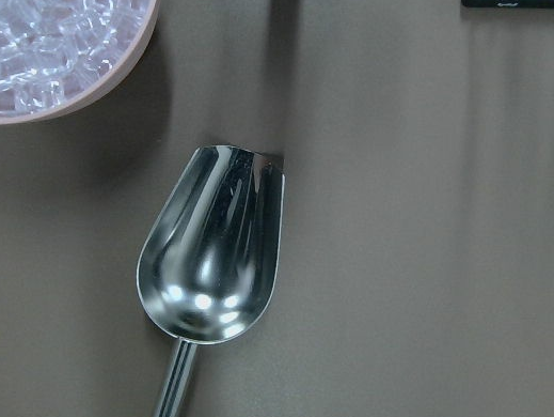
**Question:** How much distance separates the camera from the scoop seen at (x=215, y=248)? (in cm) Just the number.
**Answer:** 34.1

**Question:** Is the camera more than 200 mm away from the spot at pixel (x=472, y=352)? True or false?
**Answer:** True.

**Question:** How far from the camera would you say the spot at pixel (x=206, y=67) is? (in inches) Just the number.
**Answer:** 14.6

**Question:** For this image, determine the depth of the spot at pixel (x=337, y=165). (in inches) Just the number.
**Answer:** 14.6

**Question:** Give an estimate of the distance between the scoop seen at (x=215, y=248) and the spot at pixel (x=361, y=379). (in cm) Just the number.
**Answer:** 15.0

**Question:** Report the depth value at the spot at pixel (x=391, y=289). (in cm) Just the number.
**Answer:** 37.3

